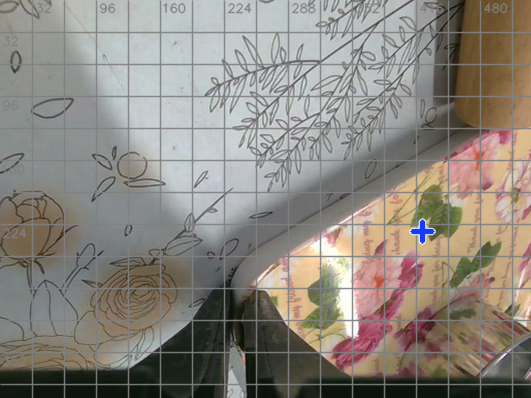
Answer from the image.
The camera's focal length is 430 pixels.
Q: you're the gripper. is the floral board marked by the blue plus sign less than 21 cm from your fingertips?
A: Yep
